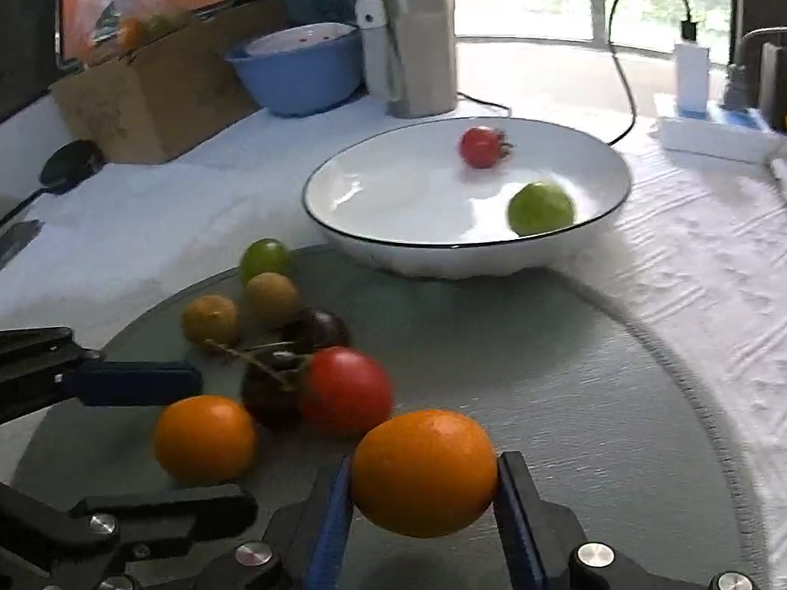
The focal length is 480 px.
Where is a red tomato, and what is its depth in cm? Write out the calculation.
Position in the image: (345, 387)
Opposite edges: (301, 391), (391, 391)
Span in pixels = 391 - 301 = 90 px
True span ≈ 2.9 cm
Depth = focal length · true span / span in pixels = 480 · 2.9 / 90 = 15.5 cm
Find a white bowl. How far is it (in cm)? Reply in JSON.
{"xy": [396, 199], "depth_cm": 27.5}
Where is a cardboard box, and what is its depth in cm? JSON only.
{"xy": [148, 105], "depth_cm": 37.2}
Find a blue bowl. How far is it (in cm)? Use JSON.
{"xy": [298, 74], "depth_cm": 39.5}
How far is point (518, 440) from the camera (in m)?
0.153
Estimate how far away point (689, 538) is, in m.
0.116
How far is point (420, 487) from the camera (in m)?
0.102
